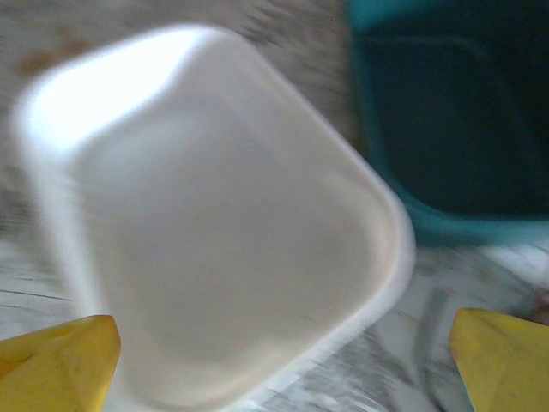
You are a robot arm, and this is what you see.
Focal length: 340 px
From the tips of the fingers, how far is it to the white tray at (214, 249)? (Unit: cm) Return JSON. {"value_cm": 14.5}
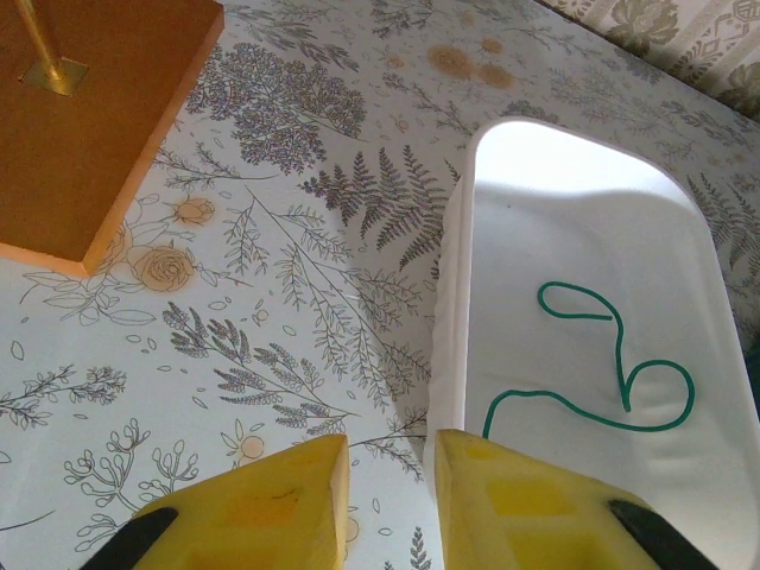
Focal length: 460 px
From the tips of the fingers, how far is it to the white tray at (456, 310)? (Unit: cm) Return JSON. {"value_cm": 11.9}
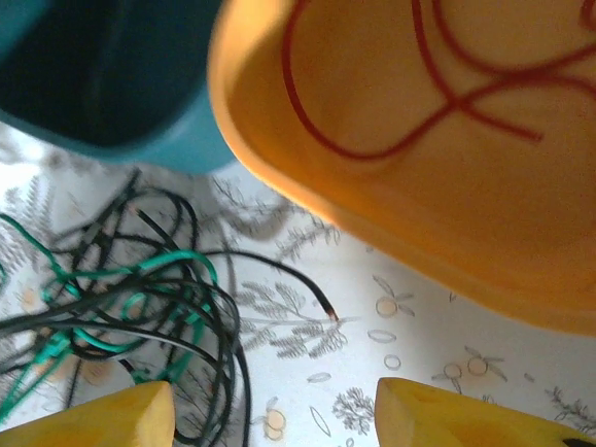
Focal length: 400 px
From the tips of the fingers, how far is it to the teal bin at (92, 82)? (Unit: cm) Return JSON. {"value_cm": 24.7}
